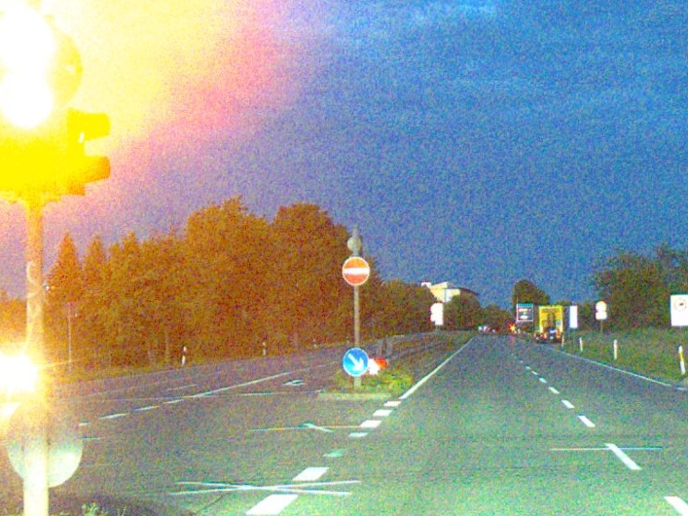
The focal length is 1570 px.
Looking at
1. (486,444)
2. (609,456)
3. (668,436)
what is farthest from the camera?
(668,436)

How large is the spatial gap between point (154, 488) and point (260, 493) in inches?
54.6

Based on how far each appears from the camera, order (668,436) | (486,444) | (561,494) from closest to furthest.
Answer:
(561,494) → (486,444) → (668,436)

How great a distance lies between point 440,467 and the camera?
57.5ft

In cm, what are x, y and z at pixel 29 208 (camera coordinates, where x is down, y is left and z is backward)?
(-31, 209, -1082)

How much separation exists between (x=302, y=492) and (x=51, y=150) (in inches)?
215

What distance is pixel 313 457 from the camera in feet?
62.6

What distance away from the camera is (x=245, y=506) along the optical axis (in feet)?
45.3

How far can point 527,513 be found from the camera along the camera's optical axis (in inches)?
515

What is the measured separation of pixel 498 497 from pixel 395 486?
153 centimetres

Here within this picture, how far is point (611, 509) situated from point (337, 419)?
13.8 m

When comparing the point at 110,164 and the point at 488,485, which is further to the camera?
the point at 488,485

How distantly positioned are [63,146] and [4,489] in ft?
20.0

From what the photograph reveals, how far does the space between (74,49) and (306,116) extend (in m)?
23.8

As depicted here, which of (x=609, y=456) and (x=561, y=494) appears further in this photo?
(x=609, y=456)

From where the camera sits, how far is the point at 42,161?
10645 millimetres

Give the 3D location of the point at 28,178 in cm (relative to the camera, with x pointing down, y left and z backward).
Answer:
(-49, 205, -1062)

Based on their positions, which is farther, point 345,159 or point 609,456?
point 345,159

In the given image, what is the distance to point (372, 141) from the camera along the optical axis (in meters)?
35.2

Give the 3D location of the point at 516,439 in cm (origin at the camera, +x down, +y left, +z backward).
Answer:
(245, -243, -2203)

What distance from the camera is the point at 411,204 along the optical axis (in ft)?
116

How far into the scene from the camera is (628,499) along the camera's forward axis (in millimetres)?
13941

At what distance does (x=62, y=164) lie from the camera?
10903mm
